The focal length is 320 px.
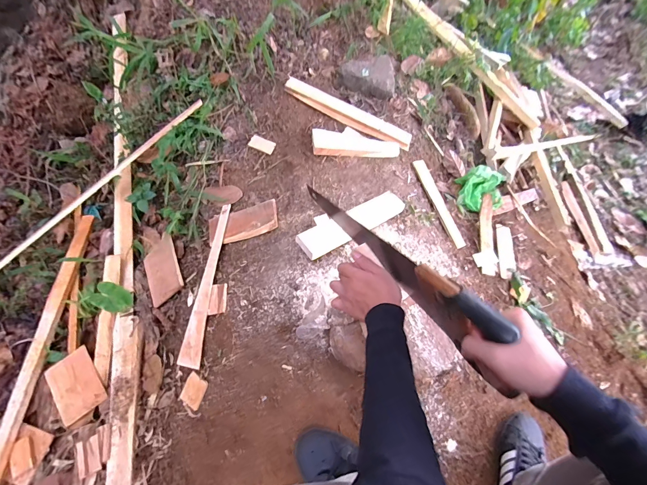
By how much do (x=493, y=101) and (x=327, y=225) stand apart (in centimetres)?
104.2

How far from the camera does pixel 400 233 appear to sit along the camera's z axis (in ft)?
2.700

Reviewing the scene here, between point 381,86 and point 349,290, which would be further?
point 381,86

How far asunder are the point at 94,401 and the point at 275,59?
3.422 ft

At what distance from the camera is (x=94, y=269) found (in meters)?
0.936

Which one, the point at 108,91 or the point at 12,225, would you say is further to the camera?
the point at 108,91

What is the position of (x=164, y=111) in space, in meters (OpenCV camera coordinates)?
(-0.489, -0.404, 0.983)

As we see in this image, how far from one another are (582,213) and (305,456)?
4.568 ft

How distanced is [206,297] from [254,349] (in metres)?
0.177

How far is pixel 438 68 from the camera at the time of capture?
3.665 feet

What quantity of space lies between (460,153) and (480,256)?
0.405m

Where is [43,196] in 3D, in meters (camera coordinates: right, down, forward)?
(-0.997, -0.163, 1.138)

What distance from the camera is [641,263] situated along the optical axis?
4.239ft

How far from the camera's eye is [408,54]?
1094 millimetres

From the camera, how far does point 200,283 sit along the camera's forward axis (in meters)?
0.788

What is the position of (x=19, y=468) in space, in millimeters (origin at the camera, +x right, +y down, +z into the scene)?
(-675, 504, 711)

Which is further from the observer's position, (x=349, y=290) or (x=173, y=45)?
(x=173, y=45)

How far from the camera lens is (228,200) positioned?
2.790ft

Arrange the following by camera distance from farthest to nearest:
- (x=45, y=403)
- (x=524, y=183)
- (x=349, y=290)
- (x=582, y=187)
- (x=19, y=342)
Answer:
(x=582, y=187) → (x=524, y=183) → (x=19, y=342) → (x=45, y=403) → (x=349, y=290)

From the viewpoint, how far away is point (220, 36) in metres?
0.920

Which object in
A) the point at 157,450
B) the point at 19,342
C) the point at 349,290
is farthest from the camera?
the point at 19,342

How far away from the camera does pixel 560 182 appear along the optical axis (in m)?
1.375

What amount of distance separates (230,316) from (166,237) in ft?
1.098
